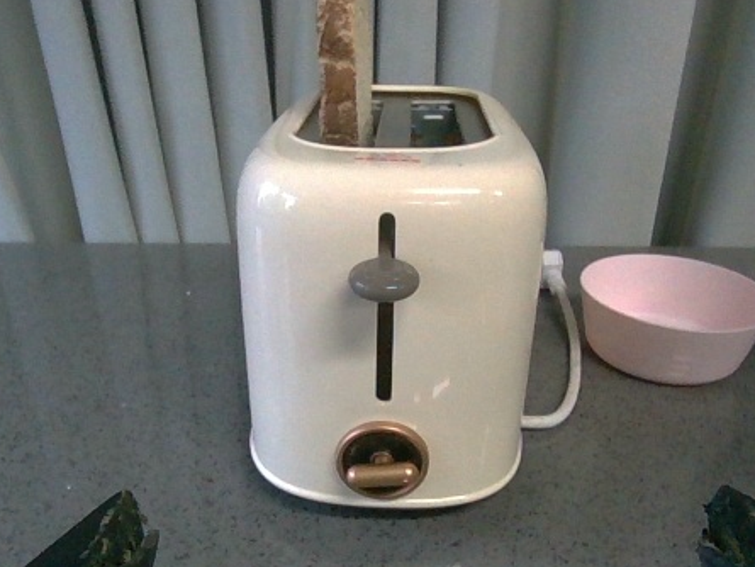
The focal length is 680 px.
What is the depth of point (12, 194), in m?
0.62
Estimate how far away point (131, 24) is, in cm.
53.3
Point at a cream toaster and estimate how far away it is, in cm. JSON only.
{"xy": [392, 253], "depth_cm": 24.4}
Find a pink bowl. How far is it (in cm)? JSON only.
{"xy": [698, 313], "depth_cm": 46.5}
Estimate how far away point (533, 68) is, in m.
0.58
